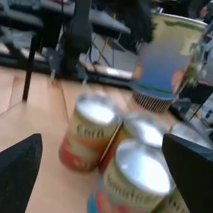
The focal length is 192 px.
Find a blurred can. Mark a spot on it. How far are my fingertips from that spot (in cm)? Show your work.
Where the fingertips would meet: at (105, 139), depth: about 10.9 cm
Blurred can: at (90, 137), depth: about 24.5 cm
Forward = object depth - fingertip depth = 24.5 - 10.9 = 13.6 cm
Right of the fingertips: about -0.7 cm
Down from the fingertips: about 2.0 cm
Straight-line distance = sqrt(forward^2 + right^2 + down^2) = sqrt(13.6^2 + (-0.7)^2 + 2.0^2) = 13.8 cm
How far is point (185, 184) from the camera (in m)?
0.09
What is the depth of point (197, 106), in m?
3.10
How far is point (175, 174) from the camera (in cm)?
9.4
